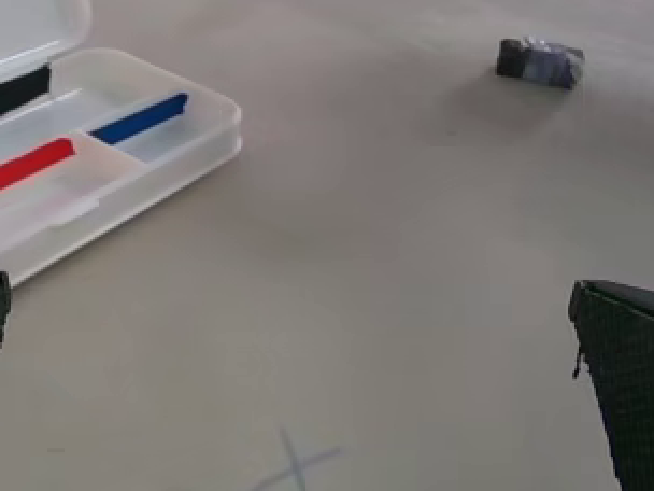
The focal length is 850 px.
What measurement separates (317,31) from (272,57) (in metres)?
0.046

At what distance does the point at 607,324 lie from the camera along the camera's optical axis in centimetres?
9.9

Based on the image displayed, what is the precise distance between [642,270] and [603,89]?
154mm

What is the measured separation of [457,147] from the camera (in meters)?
0.373

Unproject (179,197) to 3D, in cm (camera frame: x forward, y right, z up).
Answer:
(31.1, -5.5, 1.8)

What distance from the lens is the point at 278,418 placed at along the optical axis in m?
0.233

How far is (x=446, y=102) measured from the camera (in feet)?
1.337

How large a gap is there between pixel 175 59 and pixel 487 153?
0.153 meters

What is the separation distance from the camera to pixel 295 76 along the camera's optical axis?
0.409 m

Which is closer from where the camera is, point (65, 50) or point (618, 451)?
point (618, 451)

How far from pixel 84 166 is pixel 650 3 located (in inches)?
16.13

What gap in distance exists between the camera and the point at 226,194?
31.9 centimetres

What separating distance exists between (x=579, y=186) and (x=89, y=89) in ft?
0.689

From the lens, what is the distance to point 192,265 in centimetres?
28.2

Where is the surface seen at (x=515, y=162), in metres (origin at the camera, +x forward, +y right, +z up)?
(0.370, 0.079, 0.035)

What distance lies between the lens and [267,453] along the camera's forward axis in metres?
0.224

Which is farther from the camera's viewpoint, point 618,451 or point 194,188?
point 194,188

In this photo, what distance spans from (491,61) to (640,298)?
0.376 meters

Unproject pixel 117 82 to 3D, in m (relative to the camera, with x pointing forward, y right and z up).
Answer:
(0.357, -0.090, 0.070)

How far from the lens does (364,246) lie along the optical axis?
0.305 m
